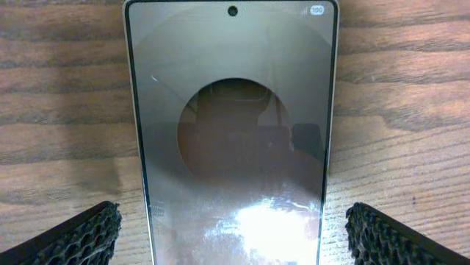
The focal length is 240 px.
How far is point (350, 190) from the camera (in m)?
0.115
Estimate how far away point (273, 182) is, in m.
0.107
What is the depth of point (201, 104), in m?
0.096
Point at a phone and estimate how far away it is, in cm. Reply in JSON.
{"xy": [232, 59], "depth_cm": 9.2}
